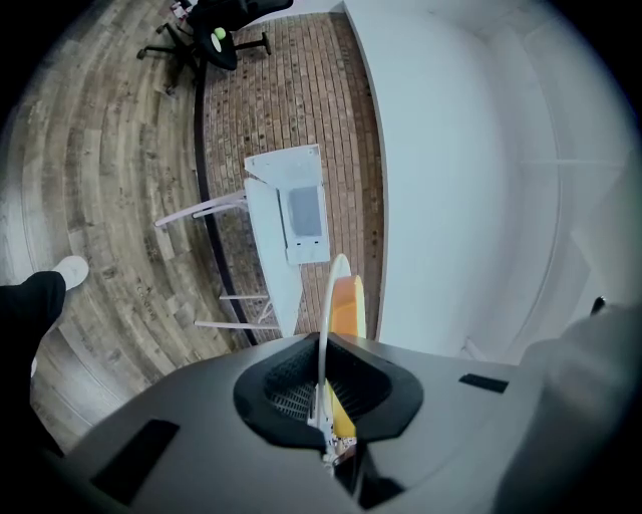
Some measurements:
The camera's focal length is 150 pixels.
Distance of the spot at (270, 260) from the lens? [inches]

24.1

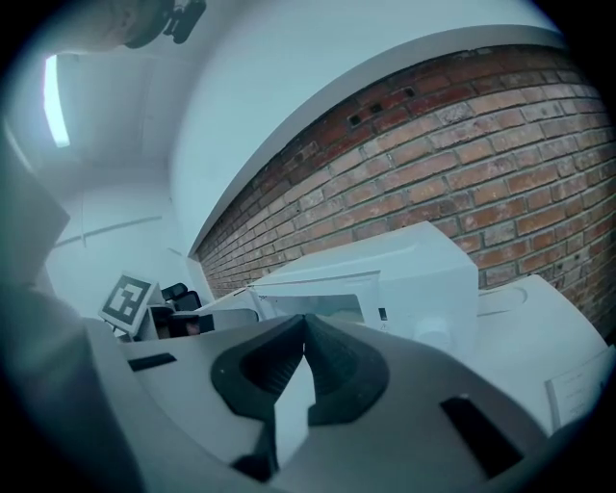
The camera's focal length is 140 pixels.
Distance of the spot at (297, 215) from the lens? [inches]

23.2

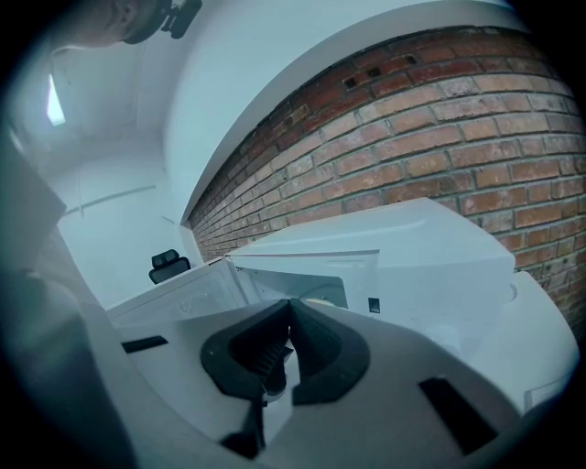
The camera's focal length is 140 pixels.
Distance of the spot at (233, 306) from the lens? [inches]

12.6

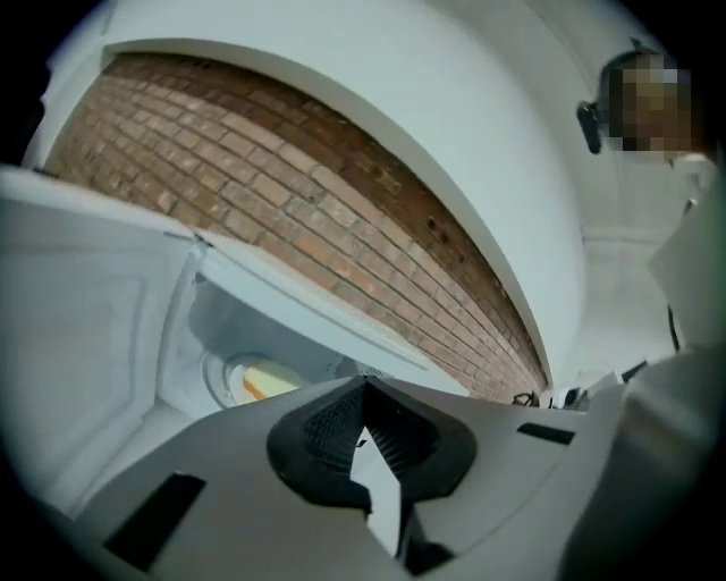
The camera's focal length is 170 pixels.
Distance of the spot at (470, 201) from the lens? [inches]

15.8

